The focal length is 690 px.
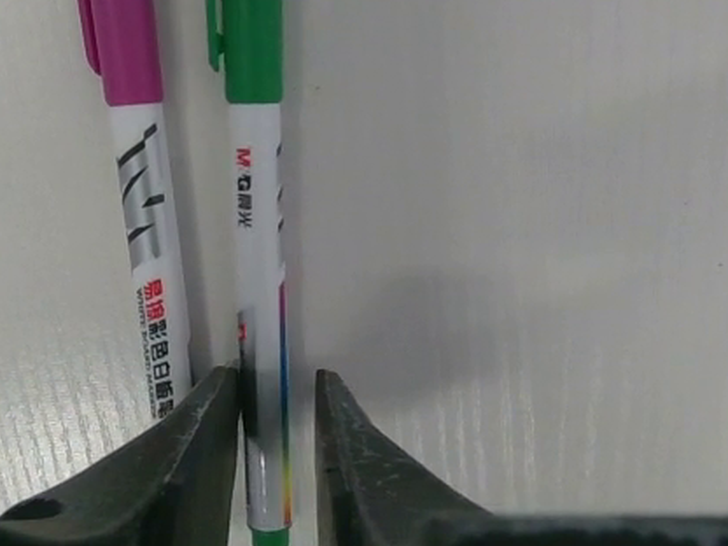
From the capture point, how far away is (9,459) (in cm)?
14.8

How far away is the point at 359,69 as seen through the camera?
13.8 cm

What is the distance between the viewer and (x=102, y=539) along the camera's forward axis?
0.060m

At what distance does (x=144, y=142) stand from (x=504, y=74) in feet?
0.239

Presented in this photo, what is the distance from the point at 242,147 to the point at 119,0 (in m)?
0.034

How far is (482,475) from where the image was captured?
0.542ft

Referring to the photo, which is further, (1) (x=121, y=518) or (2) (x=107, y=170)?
(2) (x=107, y=170)

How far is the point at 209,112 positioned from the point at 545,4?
7.0 centimetres

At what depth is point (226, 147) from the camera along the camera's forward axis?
0.138 metres

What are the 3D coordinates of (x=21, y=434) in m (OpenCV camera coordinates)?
(-0.077, 0.037, 0.147)

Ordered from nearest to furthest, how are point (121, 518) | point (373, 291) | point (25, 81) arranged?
point (121, 518) → point (25, 81) → point (373, 291)

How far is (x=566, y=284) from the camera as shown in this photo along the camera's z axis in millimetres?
156

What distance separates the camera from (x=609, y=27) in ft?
0.468

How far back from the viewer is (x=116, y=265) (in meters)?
0.141

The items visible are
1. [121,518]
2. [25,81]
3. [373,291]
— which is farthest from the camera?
[373,291]

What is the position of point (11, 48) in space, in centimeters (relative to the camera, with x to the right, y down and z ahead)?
(-6.8, -4.3, 12.7)

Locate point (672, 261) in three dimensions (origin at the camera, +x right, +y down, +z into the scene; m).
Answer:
(0.068, -0.002, 0.157)

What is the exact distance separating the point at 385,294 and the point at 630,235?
5.5cm

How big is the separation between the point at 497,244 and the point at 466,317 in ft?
0.058

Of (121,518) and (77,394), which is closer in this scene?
(121,518)

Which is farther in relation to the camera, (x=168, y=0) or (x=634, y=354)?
(x=634, y=354)

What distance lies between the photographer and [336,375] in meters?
0.151

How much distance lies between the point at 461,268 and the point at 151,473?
0.085 meters
